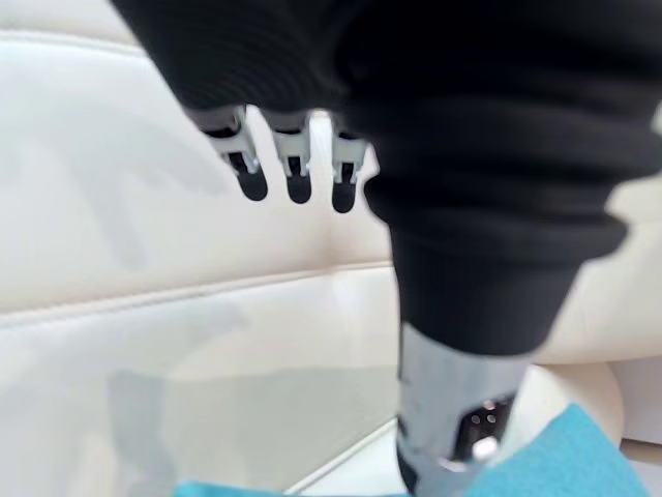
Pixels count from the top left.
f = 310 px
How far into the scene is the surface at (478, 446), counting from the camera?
8.6 cm

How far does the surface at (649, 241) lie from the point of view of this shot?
39.5 cm

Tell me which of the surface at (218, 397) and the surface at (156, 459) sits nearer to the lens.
the surface at (156, 459)

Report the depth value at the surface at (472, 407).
7.9 cm

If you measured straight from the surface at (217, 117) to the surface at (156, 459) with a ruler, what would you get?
18.8 cm

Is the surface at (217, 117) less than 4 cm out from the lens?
no

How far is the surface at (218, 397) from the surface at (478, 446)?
17.0 cm

